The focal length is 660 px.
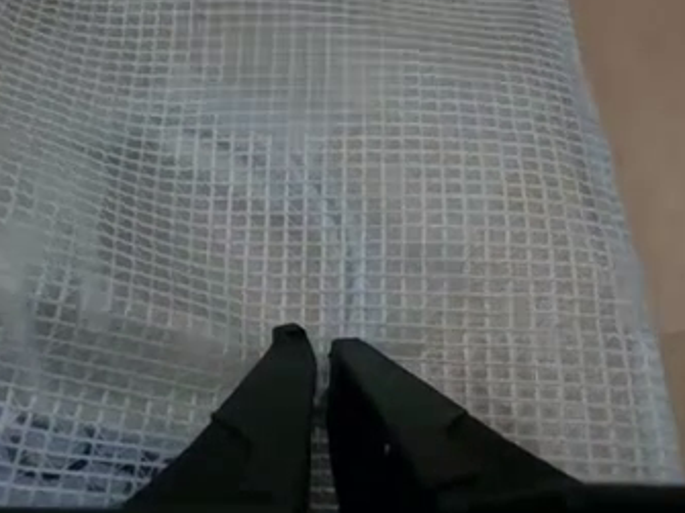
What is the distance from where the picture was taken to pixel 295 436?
0.068 m

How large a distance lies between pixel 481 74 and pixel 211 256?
6.7 centimetres

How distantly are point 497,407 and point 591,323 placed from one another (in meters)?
0.022

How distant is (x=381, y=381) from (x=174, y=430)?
0.138ft

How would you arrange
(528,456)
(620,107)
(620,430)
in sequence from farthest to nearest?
(620,107) → (620,430) → (528,456)

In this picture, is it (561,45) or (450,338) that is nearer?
(450,338)

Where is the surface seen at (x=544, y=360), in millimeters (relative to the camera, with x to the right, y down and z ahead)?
(33, 17, 117)

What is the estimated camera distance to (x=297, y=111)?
0.131 meters

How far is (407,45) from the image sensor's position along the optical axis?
141mm

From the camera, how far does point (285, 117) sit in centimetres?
13.0

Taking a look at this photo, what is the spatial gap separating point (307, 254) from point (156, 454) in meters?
0.043

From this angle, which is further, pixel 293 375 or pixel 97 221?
pixel 97 221

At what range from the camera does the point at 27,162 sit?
11.9cm

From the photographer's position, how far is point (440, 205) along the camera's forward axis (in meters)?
0.126

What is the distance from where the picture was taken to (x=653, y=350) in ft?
0.384

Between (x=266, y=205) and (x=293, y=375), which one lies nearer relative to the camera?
(x=293, y=375)

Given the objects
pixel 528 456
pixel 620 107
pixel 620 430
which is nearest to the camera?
pixel 528 456

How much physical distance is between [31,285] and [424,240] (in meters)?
0.070

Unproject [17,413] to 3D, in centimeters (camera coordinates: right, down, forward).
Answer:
(-5.4, 2.6, 10.4)

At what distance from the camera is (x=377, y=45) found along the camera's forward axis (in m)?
0.140

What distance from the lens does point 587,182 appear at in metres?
0.130

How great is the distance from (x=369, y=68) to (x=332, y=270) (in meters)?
0.045

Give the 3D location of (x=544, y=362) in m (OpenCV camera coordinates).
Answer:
(0.033, 0.018, 0.117)
